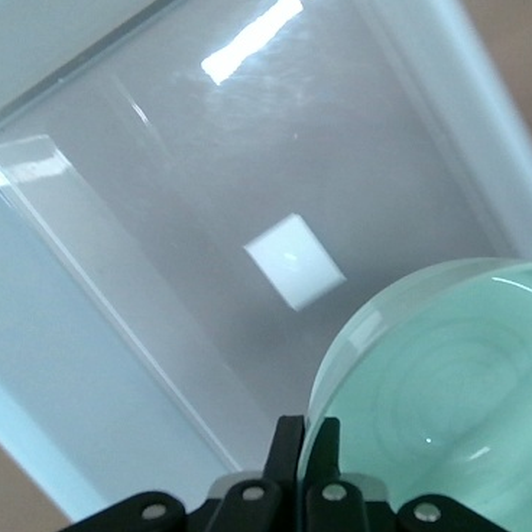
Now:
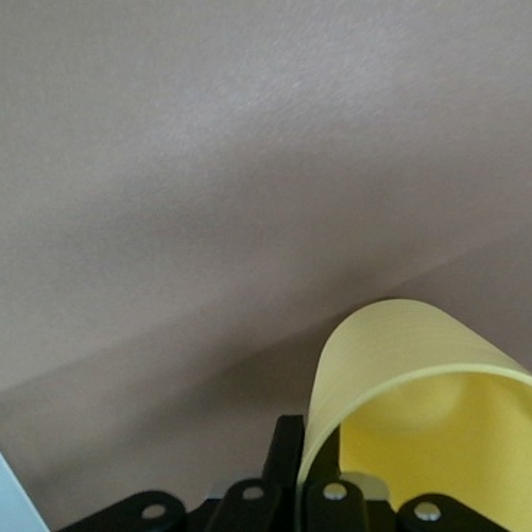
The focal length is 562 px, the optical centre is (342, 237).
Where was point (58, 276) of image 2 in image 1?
out of view
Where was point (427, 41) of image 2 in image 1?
out of view
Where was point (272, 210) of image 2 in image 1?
out of view
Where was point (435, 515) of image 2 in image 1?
on the gripper
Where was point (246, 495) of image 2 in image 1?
on the gripper
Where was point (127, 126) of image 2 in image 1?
out of view
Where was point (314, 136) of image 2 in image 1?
out of view
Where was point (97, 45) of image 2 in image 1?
out of view
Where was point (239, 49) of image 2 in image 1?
out of view
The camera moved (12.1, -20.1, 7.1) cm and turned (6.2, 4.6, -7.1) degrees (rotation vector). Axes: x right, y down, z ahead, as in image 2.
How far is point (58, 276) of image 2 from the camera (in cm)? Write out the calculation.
Same point in image 1: out of view, so can't triangulate
Depth ≈ 20.4 cm
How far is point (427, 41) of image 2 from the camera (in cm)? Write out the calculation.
Same point in image 1: out of view, so can't triangulate
Depth ≈ 19.9 cm
